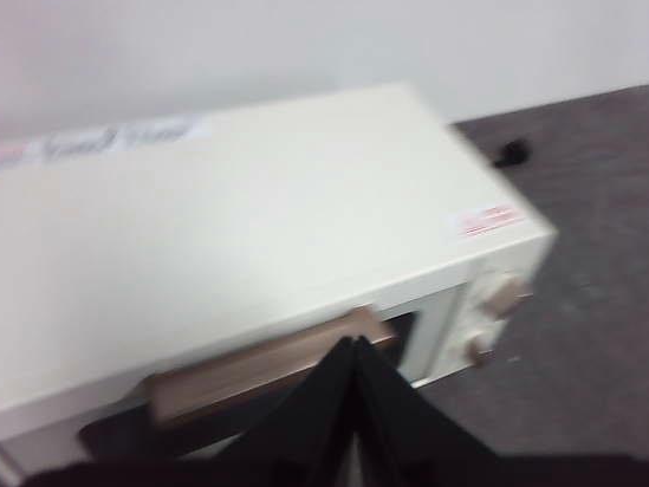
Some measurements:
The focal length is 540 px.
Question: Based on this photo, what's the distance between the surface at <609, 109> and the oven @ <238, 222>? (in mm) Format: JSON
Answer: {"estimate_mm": 790}

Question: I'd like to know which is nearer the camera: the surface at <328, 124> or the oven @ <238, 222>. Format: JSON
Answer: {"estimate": "oven @ <238, 222>"}

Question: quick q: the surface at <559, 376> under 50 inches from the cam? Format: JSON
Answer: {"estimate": true}

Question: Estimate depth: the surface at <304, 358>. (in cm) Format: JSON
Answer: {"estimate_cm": 29.9}

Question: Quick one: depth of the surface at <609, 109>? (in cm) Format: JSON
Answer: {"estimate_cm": 88.8}

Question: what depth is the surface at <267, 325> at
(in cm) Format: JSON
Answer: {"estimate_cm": 29.9}

